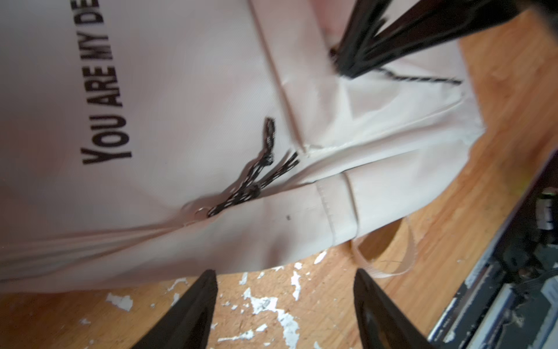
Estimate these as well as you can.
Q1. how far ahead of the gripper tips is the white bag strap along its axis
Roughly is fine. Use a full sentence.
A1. Along the gripper's pointing direction, the white bag strap lies ahead of the fingertips by 8 cm.

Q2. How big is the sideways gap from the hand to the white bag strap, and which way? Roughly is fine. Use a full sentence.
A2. Measured sideways from the fingers, the position of the white bag strap is 13 cm to the right.

